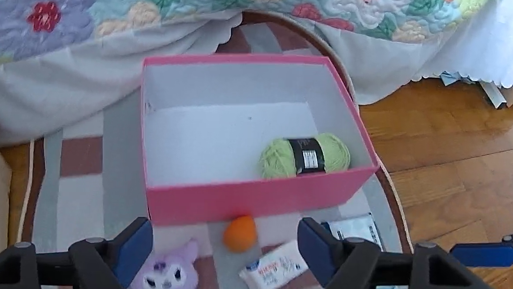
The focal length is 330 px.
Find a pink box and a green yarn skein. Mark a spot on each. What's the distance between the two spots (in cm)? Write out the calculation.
Pink box: at (254, 194), depth: about 38.1 cm
Green yarn skein: at (305, 156), depth: about 42.9 cm
Offset across the image: about 8.4 cm
Depth offset = 42.9 - 38.1 = 4.8 cm
Straight-line distance = sqrt(offset across the image^2 + depth offset^2) = sqrt(8.4^2 + 4.8^2) = 9.7 cm
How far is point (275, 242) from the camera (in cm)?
43.4
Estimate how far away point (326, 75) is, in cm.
50.7
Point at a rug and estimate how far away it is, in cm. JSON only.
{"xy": [76, 183], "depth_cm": 44.4}
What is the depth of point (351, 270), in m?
0.08
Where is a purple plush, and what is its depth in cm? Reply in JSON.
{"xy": [170, 279], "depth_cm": 35.1}
